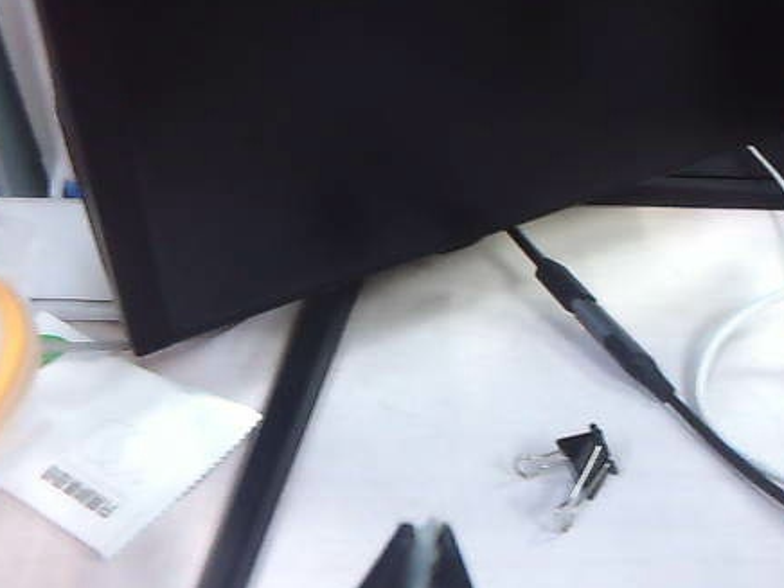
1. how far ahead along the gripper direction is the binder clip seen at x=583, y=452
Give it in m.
Something like 0.156 meters.
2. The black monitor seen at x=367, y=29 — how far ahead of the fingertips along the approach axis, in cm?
It's 21.9 centimeters.
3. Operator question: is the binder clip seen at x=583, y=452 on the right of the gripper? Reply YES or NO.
YES
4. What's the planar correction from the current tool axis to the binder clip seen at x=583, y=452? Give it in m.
It's 0.035 meters to the right and 0.137 meters down.
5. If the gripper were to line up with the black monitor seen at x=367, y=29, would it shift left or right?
Left.
